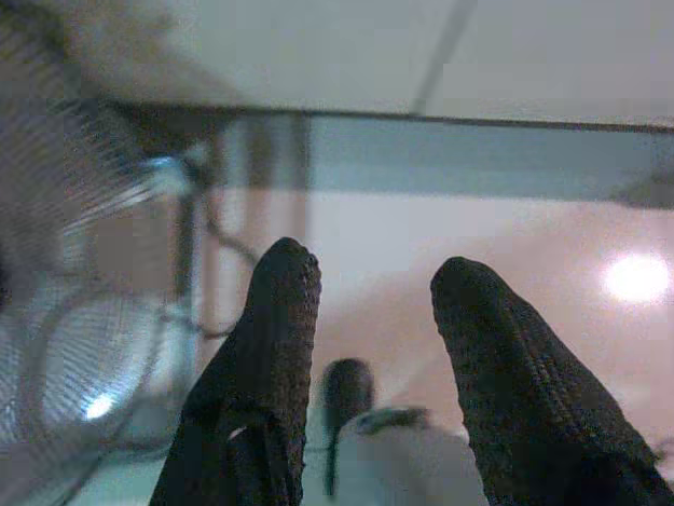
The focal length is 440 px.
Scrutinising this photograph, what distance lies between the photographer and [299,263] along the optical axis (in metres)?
0.091

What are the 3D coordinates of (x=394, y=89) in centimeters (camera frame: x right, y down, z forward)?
(7.0, -20.2, 52.9)

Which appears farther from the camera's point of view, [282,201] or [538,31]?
[282,201]

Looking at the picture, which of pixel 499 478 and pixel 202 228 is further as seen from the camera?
pixel 202 228

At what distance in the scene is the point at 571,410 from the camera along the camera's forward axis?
60mm

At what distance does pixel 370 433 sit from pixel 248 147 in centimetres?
47.6

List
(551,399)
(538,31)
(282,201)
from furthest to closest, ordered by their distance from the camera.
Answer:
1. (282,201)
2. (538,31)
3. (551,399)

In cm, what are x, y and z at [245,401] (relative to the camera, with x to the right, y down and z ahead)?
(-1.3, 2.1, 6.1)

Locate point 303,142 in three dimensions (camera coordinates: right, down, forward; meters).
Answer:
(-0.051, -0.166, 0.650)

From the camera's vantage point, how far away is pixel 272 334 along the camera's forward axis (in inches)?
2.74

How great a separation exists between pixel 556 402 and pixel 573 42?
0.486 meters

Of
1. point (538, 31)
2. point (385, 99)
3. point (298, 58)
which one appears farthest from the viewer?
point (385, 99)

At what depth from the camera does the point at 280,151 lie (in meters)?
0.649

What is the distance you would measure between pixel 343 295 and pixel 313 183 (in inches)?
6.69

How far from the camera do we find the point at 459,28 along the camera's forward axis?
0.418 metres

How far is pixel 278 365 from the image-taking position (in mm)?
66

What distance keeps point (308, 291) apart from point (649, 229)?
29.22 inches

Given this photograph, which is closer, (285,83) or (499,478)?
(499,478)

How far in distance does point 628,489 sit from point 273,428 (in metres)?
0.046

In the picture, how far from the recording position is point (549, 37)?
424mm

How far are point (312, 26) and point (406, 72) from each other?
4.99 inches

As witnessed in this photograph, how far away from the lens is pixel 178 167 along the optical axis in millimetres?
610

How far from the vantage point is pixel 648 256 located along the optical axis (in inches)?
25.30
